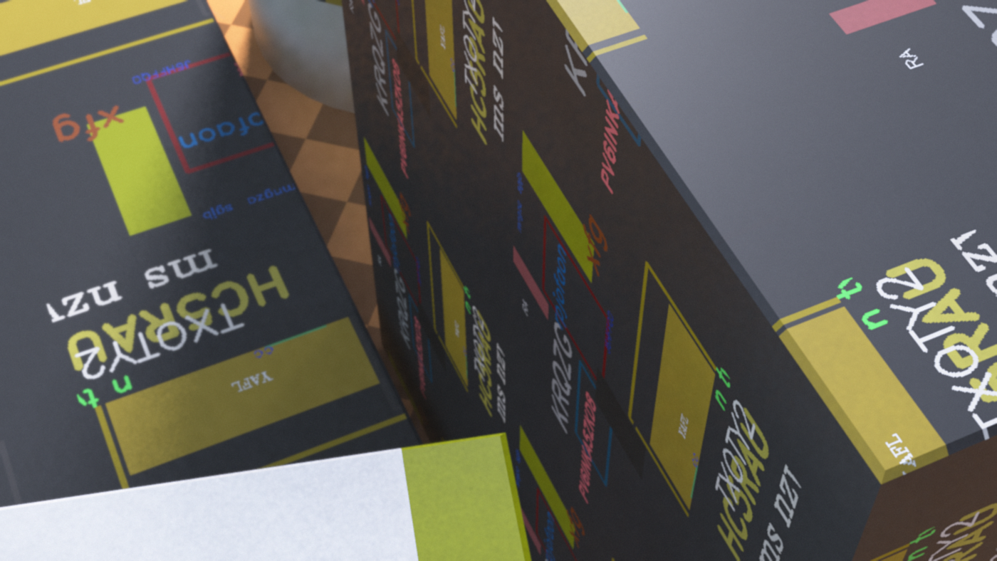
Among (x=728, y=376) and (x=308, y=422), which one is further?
(x=308, y=422)

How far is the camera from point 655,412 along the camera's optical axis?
0.199m

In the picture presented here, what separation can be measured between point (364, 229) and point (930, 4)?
239 millimetres

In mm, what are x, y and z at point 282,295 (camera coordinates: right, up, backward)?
(-51, -3, -359)

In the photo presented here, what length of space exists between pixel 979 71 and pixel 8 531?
123 mm

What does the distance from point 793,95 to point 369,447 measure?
0.594 ft

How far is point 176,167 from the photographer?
38.4 cm

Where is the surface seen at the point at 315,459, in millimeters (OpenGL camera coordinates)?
(-40, -39, -332)

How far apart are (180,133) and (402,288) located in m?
0.093

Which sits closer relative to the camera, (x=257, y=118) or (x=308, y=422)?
(x=308, y=422)

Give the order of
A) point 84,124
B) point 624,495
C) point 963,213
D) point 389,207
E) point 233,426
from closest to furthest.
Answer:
point 963,213 → point 624,495 → point 389,207 → point 233,426 → point 84,124

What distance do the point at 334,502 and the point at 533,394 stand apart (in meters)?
0.083

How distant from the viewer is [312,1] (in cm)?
40.1

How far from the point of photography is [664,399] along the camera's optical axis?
7.63 inches

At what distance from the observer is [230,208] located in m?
0.375

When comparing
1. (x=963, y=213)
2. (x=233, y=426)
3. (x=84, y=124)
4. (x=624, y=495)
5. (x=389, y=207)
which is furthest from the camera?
(x=84, y=124)

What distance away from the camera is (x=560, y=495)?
262 millimetres

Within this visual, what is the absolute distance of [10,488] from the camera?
328 mm

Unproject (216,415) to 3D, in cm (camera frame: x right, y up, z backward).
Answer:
(-6.3, -3.0, -33.9)

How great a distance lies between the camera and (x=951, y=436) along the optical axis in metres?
0.146

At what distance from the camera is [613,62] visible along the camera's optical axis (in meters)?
0.177

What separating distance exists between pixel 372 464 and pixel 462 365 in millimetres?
121
